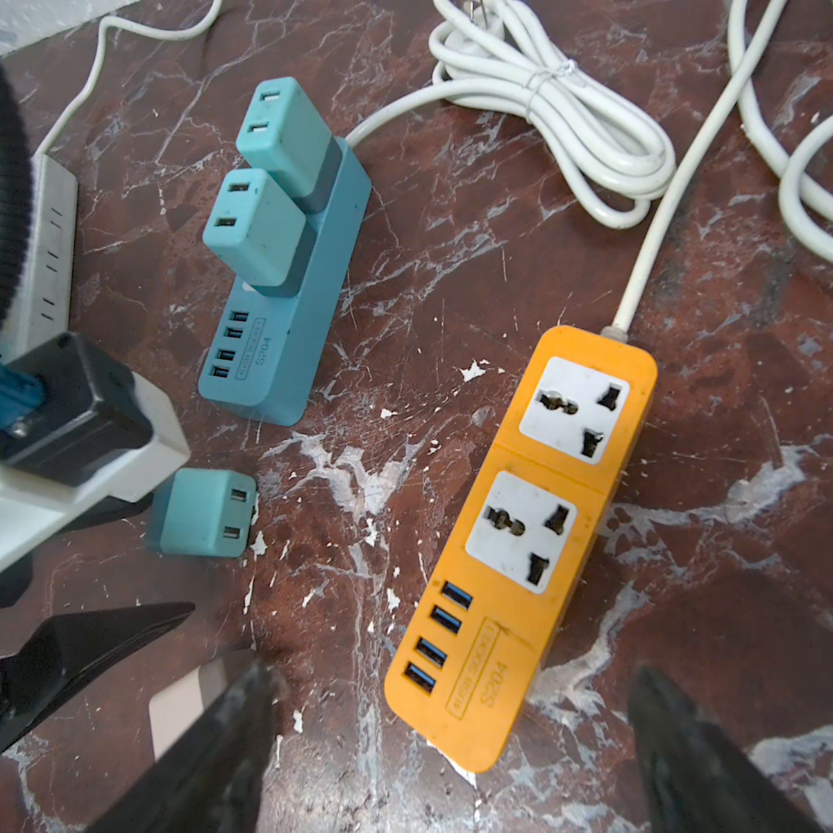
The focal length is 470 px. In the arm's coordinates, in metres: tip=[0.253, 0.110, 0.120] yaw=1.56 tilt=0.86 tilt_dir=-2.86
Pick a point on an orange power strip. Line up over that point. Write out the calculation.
Orange power strip: at (496, 597)
Spot straight below the gripper: (522, 651)
Gap right in the image: about -0.009 m
Gap up in the image: about 0.018 m
Image right, in the arm's axes = (cos(yaw), sin(yaw)) = (cos(1.56), sin(1.56)) = (0.011, 1.000)
Image up, in the arm's axes = (-sin(yaw), cos(yaw)) = (-1.000, 0.011)
Move = gap right * image right + gap up * image up = -0.009 * (0.011, 1.000) + 0.018 * (-1.000, 0.011) = (-0.018, -0.009) m
Target = tip + move = (0.253, 0.110) + (-0.018, -0.009) = (0.235, 0.101) m
Distance to move = sqrt((-0.018)^2 + (-0.009)^2) = 0.02012 m
Lined up already (within 0.02 m)? 0.02012 >= 0.02, so no
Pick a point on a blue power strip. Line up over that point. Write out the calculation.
Blue power strip: at (265, 351)
Spot straight below the gripper: (522, 651)
Gap right in the image: about -0.129 m
Gap up in the image: about 0.131 m
Image right, in the arm's axes = (cos(yaw), sin(yaw)) = (cos(1.56), sin(1.56)) = (0.011, 1.000)
Image up, in the arm's axes = (-sin(yaw), cos(yaw)) = (-1.000, 0.011)
Move = gap right * image right + gap up * image up = -0.129 * (0.011, 1.000) + 0.131 * (-1.000, 0.011) = (-0.132, -0.128) m
Target = tip + move = (0.253, 0.110) + (-0.132, -0.128) = (0.121, -0.018) m
Distance to move = sqrt((-0.132)^2 + (-0.128)^2) = 0.184 m
Lined up already (within 0.02 m)? 0.184 >= 0.02, so no
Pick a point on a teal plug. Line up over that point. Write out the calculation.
Teal plug: at (205, 498)
Spot straight below the gripper: (522, 651)
Gap right in the image: about -0.161 m
Gap up in the image: about 0.061 m
Image right, in the arm's axes = (cos(yaw), sin(yaw)) = (cos(1.56), sin(1.56)) = (0.011, 1.000)
Image up, in the arm's axes = (-sin(yaw), cos(yaw)) = (-1.000, 0.011)
Move = gap right * image right + gap up * image up = -0.161 * (0.011, 1.000) + 0.061 * (-1.000, 0.011) = (-0.063, -0.160) m
Target = tip + move = (0.253, 0.110) + (-0.063, -0.160) = (0.190, -0.050) m
Distance to move = sqrt((-0.063)^2 + (-0.160)^2) = 0.172 m
Lined up already (within 0.02 m)? 0.172 >= 0.02, so no
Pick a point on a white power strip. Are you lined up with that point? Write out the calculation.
White power strip: at (39, 316)
Spot straight below the gripper: (522, 651)
Gap right in the image: about -0.341 m
Gap up in the image: about 0.193 m
Image right, in the arm's axes = (cos(yaw), sin(yaw)) = (cos(1.56), sin(1.56)) = (0.011, 1.000)
Image up, in the arm's axes = (-sin(yaw), cos(yaw)) = (-1.000, 0.011)
Move = gap right * image right + gap up * image up = -0.341 * (0.011, 1.000) + 0.193 * (-1.000, 0.011) = (-0.197, -0.339) m
Target = tip + move = (0.253, 0.110) + (-0.197, -0.339) = (0.056, -0.229) m
Distance to move = sqrt((-0.197)^2 + (-0.339)^2) = 0.392 m
Lined up (within 0.02 m)? 0.392 >= 0.02, so no
